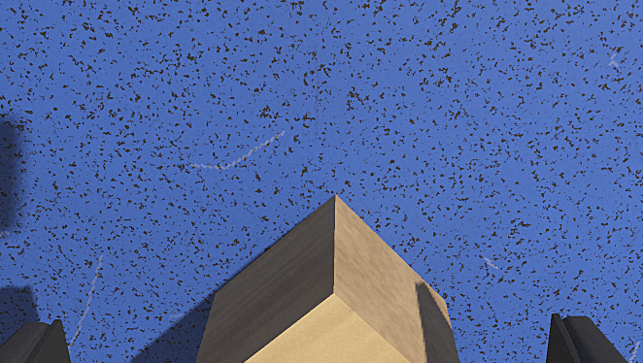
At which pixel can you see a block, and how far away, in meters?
[327,330], 0.134 meters

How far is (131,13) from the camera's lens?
0.501 feet

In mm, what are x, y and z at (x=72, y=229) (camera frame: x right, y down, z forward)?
(-63, 12, 176)

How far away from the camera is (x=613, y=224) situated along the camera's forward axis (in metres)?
0.172

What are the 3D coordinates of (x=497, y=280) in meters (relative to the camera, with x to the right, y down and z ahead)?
(0.047, 0.026, 0.179)

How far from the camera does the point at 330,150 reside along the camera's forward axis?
6.50 inches

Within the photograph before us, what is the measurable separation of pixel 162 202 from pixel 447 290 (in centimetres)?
7.8

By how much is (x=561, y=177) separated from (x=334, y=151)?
2.22 inches

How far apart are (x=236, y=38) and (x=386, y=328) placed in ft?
0.235

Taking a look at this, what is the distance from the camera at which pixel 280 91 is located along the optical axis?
0.523 ft

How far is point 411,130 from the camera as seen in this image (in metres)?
0.162

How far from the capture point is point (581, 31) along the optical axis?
151 millimetres

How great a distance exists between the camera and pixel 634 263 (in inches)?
6.94

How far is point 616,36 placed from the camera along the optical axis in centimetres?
15.2
